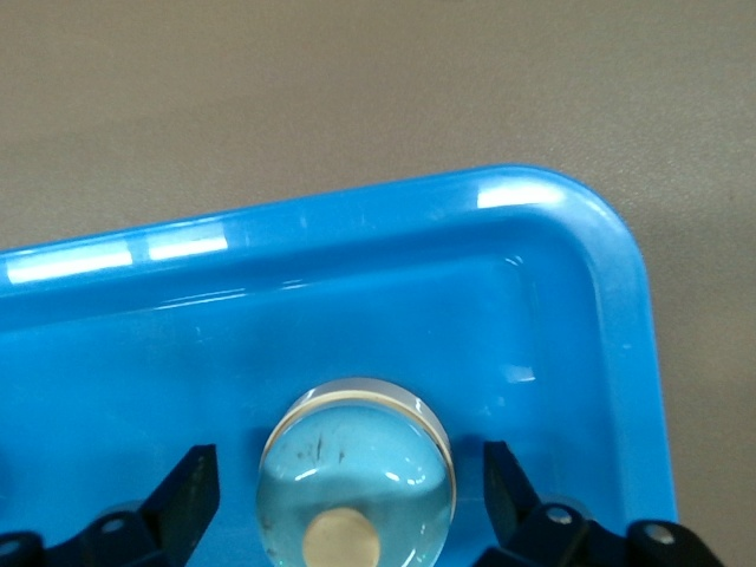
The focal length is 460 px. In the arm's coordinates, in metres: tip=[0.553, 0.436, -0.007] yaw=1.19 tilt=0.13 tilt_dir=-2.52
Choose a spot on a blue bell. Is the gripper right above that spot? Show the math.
Blue bell: pixel (358, 480)
Spot straight below the gripper: (350, 451)
Gap right in the picture ≈ 0.009 m
Gap up in the picture ≈ 0.010 m (measured in the arm's xy plane; from this camera angle, the point appears below the landing spot)
Picture right, in the arm's axes = (cos(yaw), sin(yaw)) = (cos(1.19), sin(1.19)) = (0.372, 0.928)
Picture up, in the arm's axes = (-sin(yaw), cos(yaw)) = (-0.928, 0.372)
Move = gap right * picture right + gap up * picture up = 0.009 * (0.372, 0.928) + 0.010 * (-0.928, 0.372) = (-0.006, 0.012) m
New position = tip + move = (0.553, 0.436) + (-0.006, 0.012) = (0.547, 0.448) m
Length of the move = sqrt((-0.006)^2 + 0.012^2) = 0.013 m
Lined up (within 0.02 m)? 0.013 < 0.02, so yes
